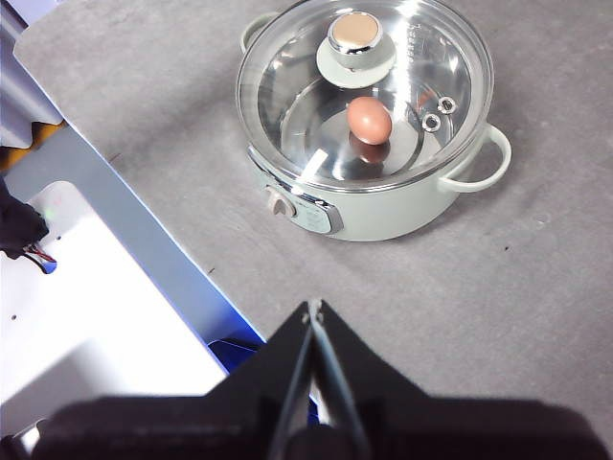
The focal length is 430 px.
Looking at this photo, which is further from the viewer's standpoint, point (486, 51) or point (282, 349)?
point (486, 51)

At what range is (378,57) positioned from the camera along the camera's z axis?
0.368m

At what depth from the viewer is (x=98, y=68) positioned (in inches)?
25.71

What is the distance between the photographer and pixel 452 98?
17.62 inches

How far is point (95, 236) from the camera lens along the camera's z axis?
1.750 ft

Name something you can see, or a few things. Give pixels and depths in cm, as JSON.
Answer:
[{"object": "lid", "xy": [288, 86], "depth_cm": 50.3}]

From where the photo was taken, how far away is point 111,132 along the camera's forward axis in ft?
1.971

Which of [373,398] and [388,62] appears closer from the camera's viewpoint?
[373,398]

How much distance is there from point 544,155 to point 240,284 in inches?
14.97

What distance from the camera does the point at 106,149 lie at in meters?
0.590

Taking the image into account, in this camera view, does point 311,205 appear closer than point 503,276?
Yes

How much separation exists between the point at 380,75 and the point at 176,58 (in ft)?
1.287

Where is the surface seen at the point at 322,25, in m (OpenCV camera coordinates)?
(0.009, -0.219, 0.466)

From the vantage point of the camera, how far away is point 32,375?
473 millimetres

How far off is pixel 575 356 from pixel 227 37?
60.2cm

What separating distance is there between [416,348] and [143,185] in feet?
1.276

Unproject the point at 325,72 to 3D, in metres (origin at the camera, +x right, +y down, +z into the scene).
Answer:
(0.010, -0.138, 0.381)

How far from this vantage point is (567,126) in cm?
51.4
